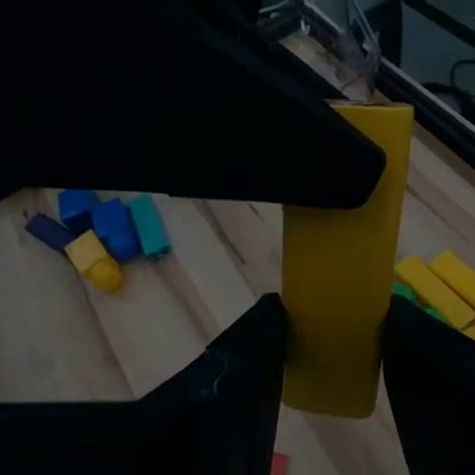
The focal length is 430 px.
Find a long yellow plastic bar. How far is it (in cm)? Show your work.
Pixel: (341, 251)
Edges: (283, 248), (394, 263)
Apparent size = sqrt((394 - 283)^2 + (263 - 248)^2) = 112 px
Physical size ≈ 2.3 cm
Distance = focal length * physical size / apparent size = 430 * 2.3 / 112 = 8.8 cm
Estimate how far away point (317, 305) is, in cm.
9.1
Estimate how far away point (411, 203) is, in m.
0.424
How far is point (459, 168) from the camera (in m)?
0.436
